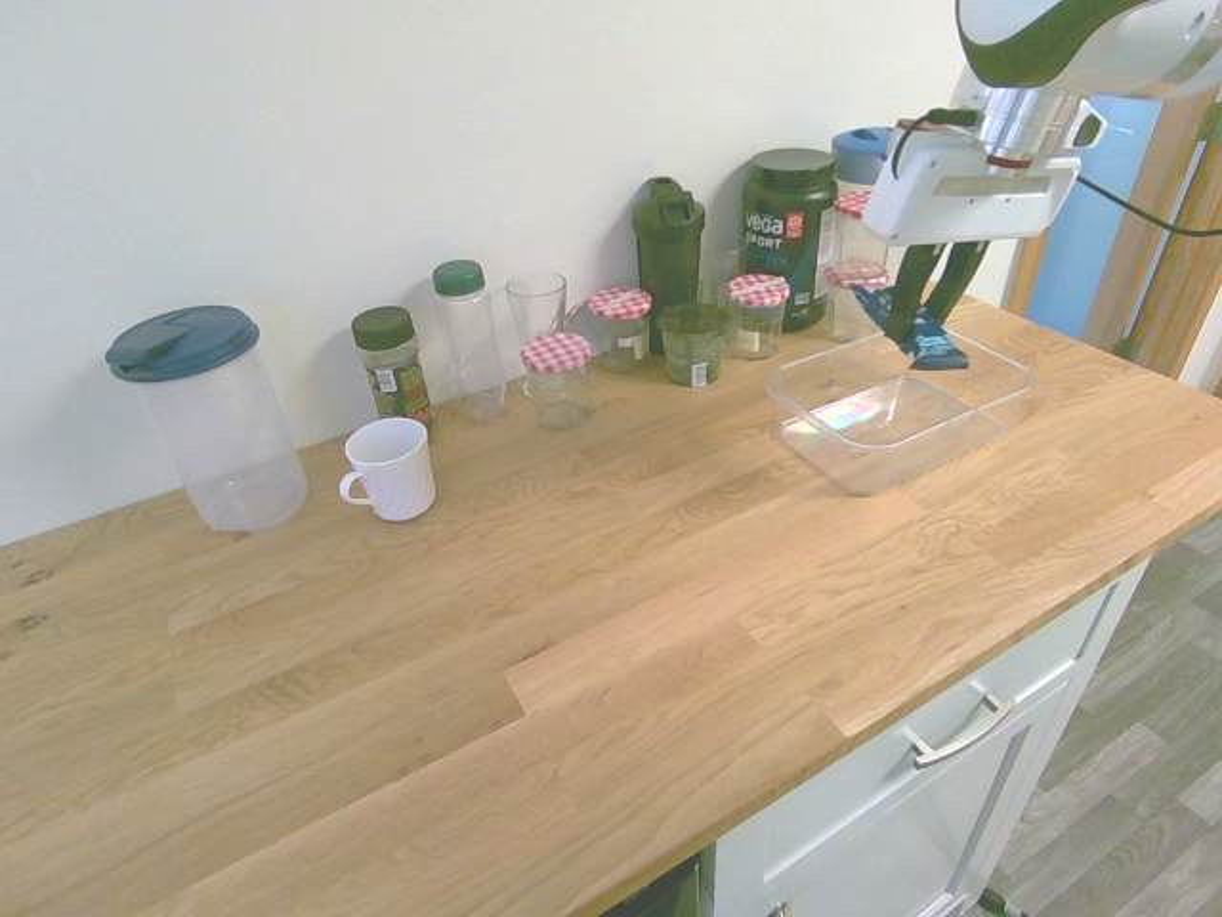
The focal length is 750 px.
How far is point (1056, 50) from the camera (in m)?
0.408
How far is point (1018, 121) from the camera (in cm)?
53.5
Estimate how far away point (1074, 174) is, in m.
0.615
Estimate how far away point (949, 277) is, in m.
0.655
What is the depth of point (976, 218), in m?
0.599
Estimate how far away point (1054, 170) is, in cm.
61.3
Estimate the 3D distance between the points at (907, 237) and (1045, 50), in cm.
17.5
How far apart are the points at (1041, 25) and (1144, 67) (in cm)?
8.3
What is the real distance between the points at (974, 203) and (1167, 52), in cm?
16.8
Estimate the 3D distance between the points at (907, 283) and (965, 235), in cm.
5.6
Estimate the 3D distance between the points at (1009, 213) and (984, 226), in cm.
2.6
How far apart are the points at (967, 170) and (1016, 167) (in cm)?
3.9
